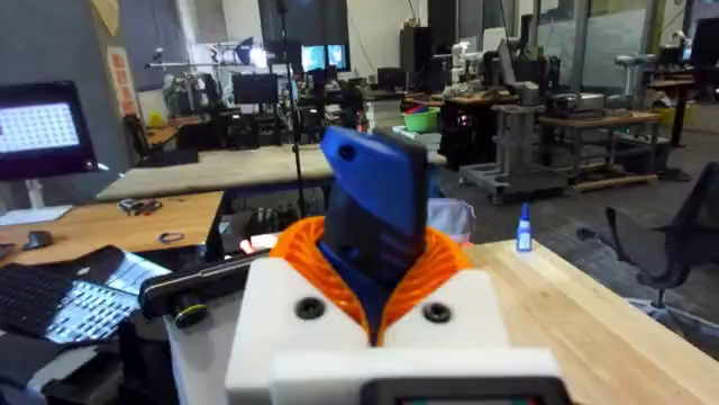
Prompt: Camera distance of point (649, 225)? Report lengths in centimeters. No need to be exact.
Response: 162 centimeters.

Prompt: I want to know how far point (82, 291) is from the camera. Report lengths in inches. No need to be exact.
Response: 31 inches.

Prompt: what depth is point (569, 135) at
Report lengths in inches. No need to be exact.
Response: 161 inches.

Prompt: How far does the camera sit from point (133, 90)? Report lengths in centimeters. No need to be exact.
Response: 306 centimeters.

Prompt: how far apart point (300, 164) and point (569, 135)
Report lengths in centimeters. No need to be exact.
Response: 310 centimeters.

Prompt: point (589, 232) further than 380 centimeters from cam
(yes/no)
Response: No.

